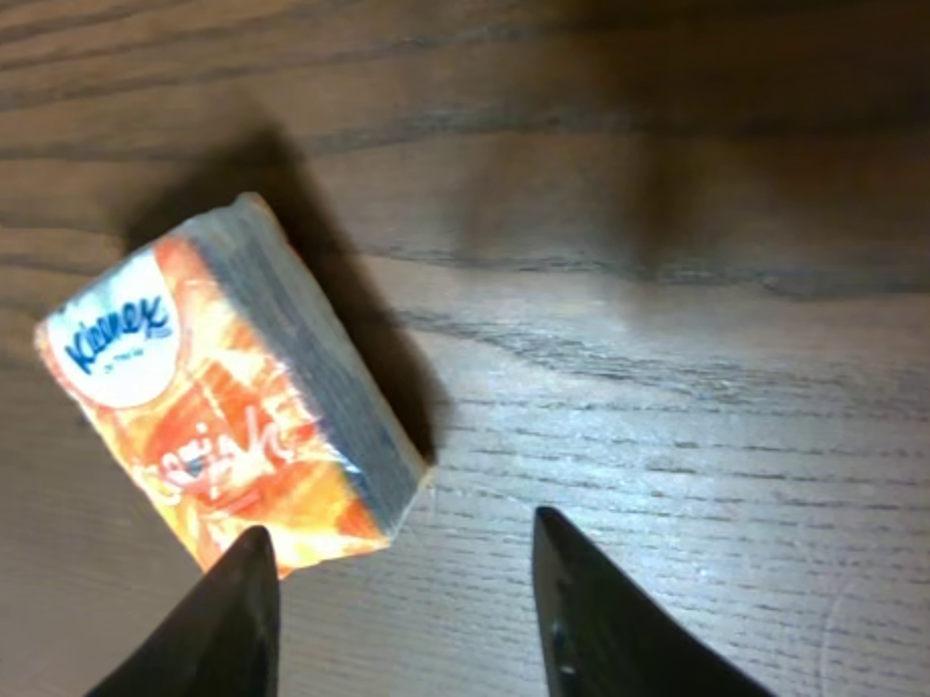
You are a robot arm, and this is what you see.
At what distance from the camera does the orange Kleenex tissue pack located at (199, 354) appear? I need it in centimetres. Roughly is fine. 12 centimetres
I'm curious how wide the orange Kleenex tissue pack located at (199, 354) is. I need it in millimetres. 54 millimetres
